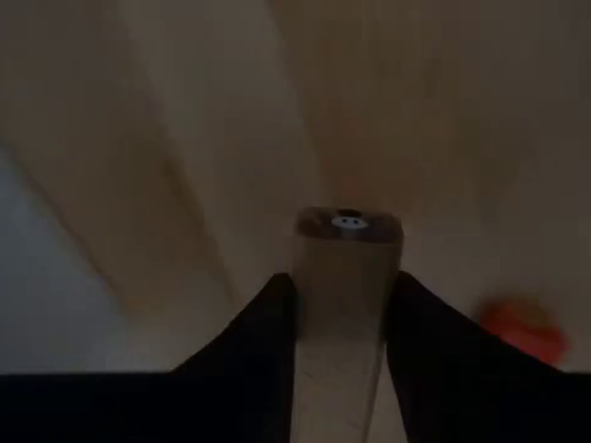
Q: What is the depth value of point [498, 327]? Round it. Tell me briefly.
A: The estimated depth of point [498, 327] from the camera is 0.14 meters.
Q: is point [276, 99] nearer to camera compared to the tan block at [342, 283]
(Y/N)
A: N.
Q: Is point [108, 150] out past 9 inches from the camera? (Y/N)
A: N.
